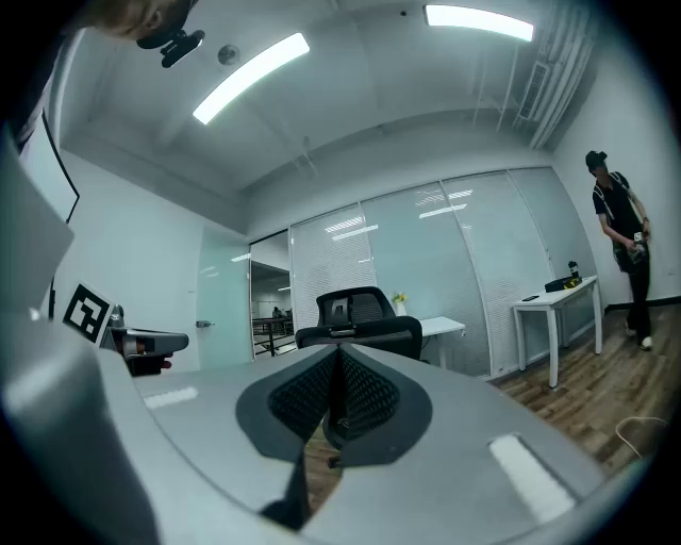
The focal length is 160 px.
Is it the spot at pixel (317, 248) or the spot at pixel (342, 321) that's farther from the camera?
spot at pixel (317, 248)
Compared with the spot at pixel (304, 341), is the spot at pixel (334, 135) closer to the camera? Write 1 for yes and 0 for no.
0
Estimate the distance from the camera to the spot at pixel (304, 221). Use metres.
2.24
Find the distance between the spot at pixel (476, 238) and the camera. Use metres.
1.43
